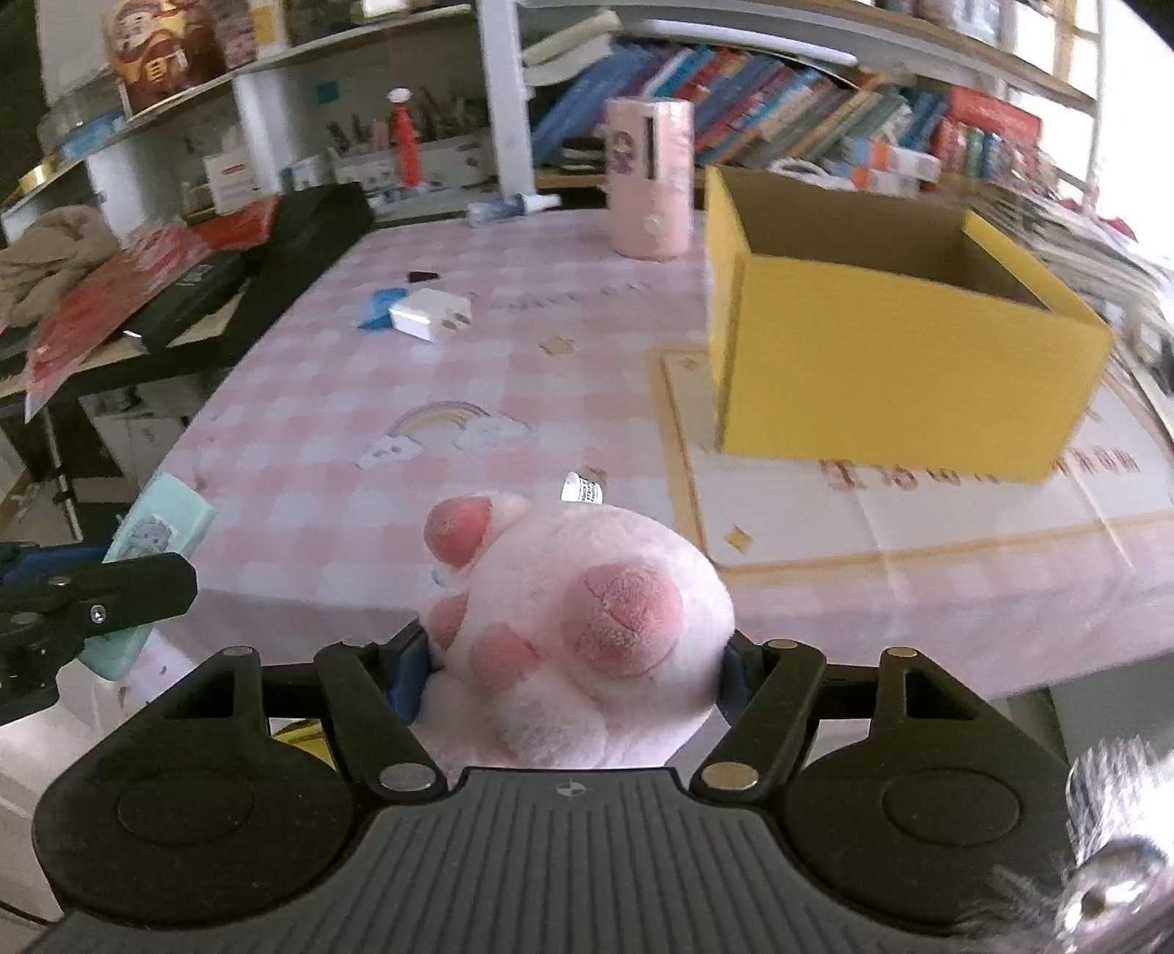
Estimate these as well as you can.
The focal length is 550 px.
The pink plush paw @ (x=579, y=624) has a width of 2 cm.
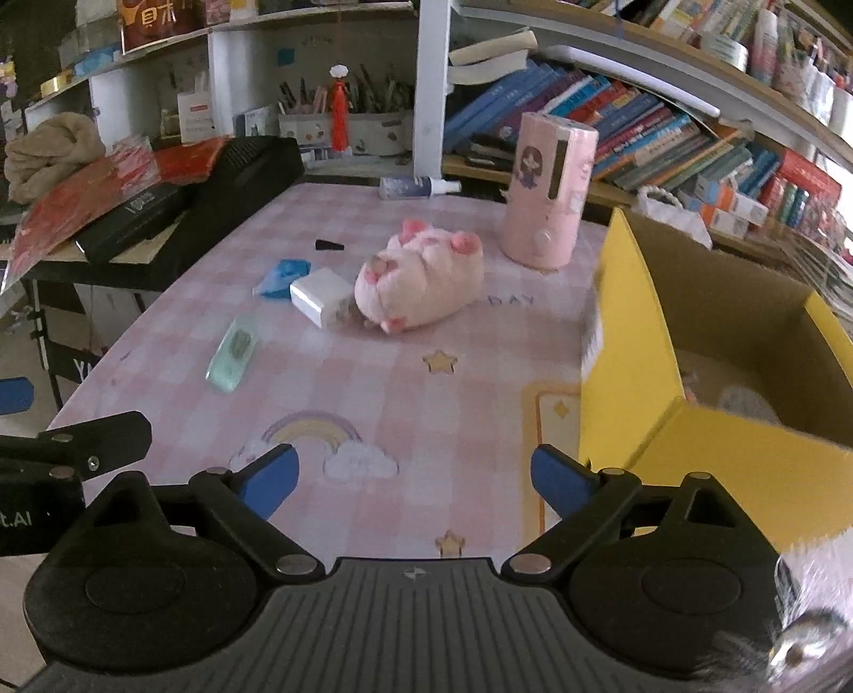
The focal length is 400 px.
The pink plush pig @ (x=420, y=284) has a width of 11 cm.
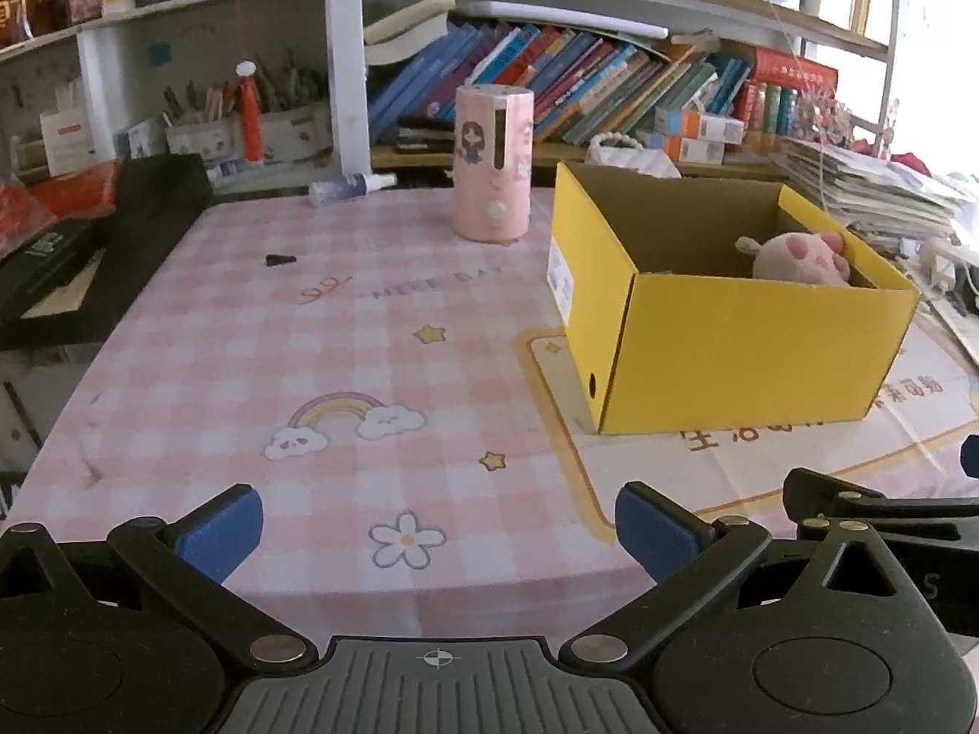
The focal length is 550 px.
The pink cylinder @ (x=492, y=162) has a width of 8 cm.
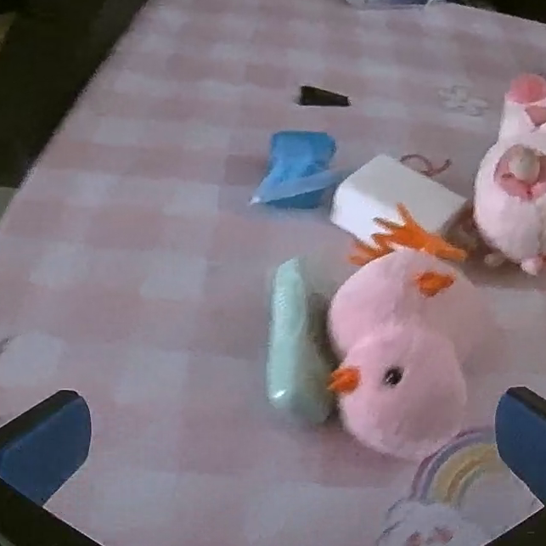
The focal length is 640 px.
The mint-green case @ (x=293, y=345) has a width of 2 cm.
